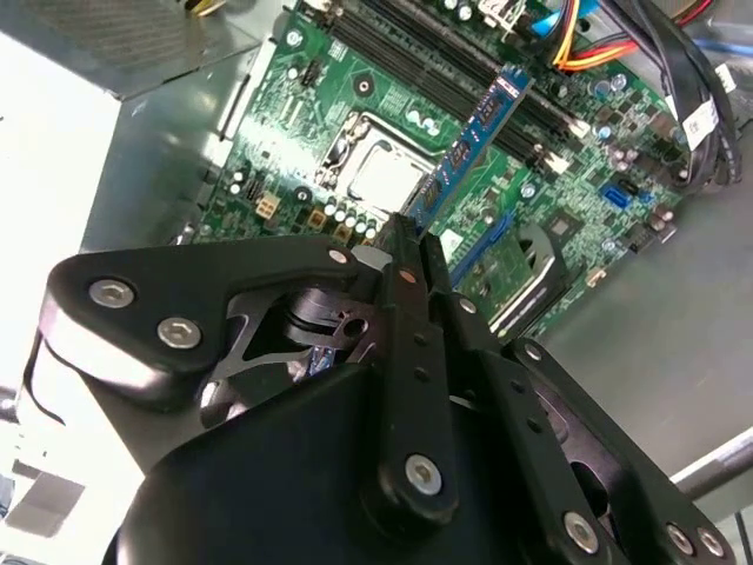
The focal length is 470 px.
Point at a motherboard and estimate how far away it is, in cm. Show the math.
Location: (372, 85)
Endpoints: (257, 88), (672, 220)
Size in the image = √((672 - 257)² + (220 - 88)²) = 435 px
Physical size ≈ 25.1 cm
Depth = focal length × physical size / size in the image = 470 × 25.1 / 435 = 27.1 cm
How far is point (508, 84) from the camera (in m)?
0.15
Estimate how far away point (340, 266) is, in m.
0.12
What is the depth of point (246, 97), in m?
0.27
